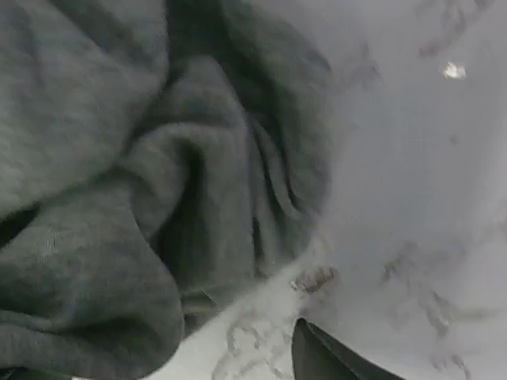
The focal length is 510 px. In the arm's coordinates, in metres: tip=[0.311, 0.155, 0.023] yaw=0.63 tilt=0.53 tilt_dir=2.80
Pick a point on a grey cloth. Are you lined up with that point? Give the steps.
Grey cloth: at (43, 152)
Spot straight below the gripper: (187, 326)
Error right in the picture ≈ -0.014 m
Error up in the picture ≈ 0.061 m
Picture right, in the arm's axes = (cos(yaw), sin(yaw)) = (cos(0.63), sin(0.63)) = (0.808, 0.589)
Picture up, in the arm's axes = (-sin(yaw), cos(yaw)) = (-0.589, 0.808)
Move = error right · picture right + error up · picture up = -0.014 · (0.808, 0.589) + 0.061 · (-0.589, 0.808) = (-0.047, 0.041) m
Target = tip + move = (0.311, 0.155) + (-0.047, 0.041) = (0.264, 0.196) m
Distance to move = √((-0.047)² + 0.041²) = 0.062 m
Lined up (within 0.02 m)? 0.062 ≥ 0.02, so no
